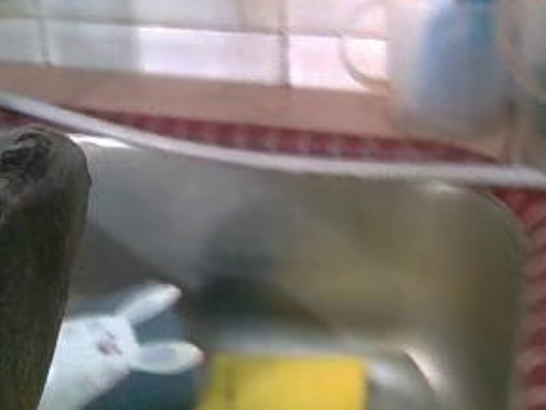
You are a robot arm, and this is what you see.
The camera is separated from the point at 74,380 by 0.421 metres.
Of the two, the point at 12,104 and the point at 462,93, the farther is the point at 12,104.
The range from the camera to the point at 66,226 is 0.091 metres.
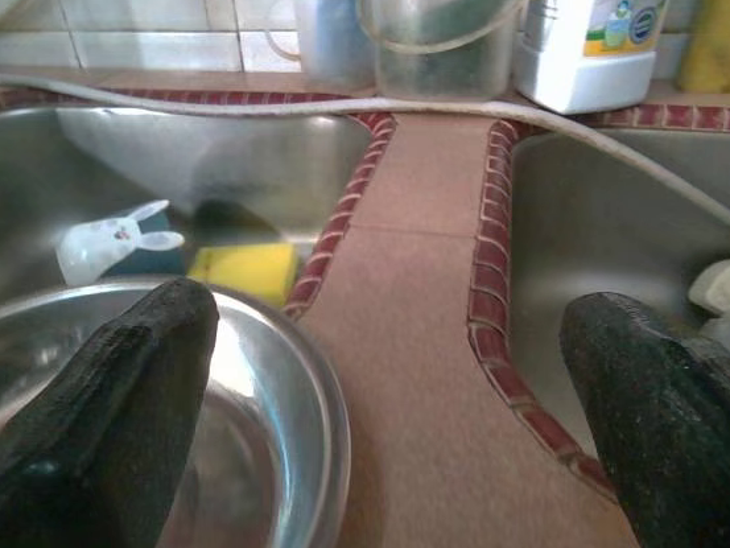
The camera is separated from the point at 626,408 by 0.081 metres.
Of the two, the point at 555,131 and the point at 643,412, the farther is the point at 555,131.
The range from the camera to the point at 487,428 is 0.165 metres.
